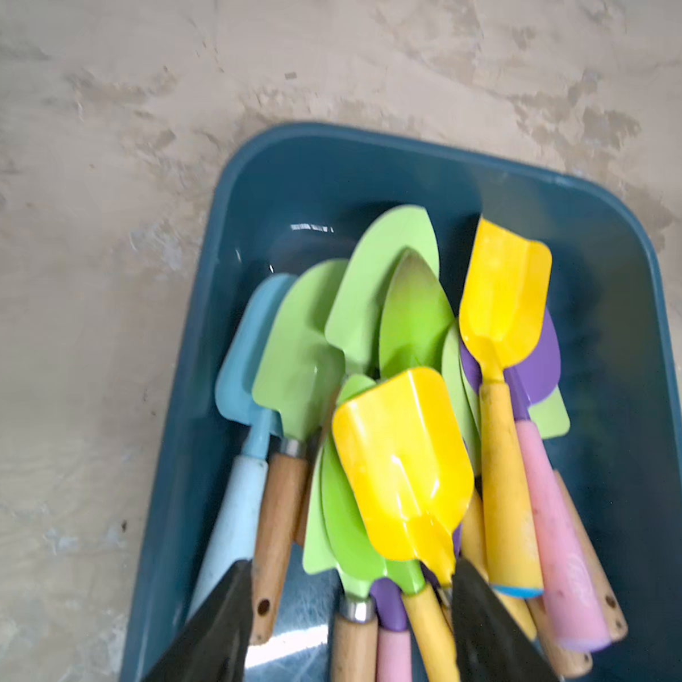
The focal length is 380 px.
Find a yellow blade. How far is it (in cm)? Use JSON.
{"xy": [502, 311], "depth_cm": 23.9}
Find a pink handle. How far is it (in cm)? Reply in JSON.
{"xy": [574, 609], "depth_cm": 18.2}
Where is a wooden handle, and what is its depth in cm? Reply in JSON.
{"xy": [278, 517], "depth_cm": 19.5}
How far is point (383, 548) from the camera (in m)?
0.193
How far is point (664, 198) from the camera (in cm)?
31.1
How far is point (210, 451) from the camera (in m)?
0.185
